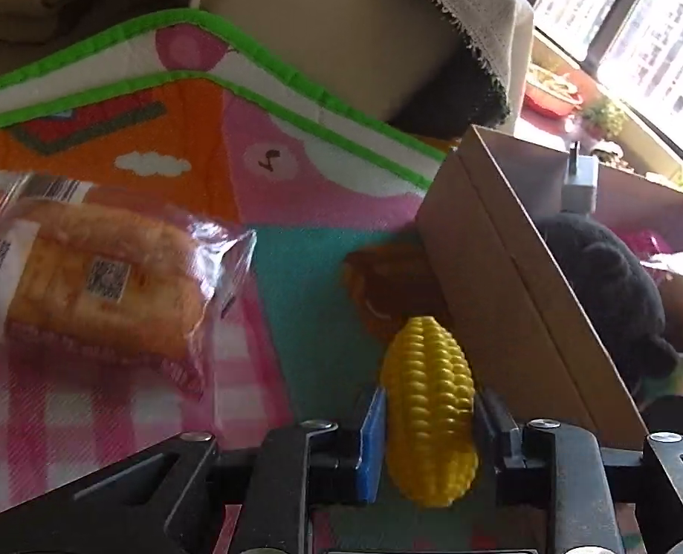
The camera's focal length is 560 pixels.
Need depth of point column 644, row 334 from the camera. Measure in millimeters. 205
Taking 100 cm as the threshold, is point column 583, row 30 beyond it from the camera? Yes.
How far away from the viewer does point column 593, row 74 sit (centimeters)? 243.9
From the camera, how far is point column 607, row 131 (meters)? 2.069
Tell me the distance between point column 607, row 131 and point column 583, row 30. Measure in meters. 0.838
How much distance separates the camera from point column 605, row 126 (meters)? 2.069
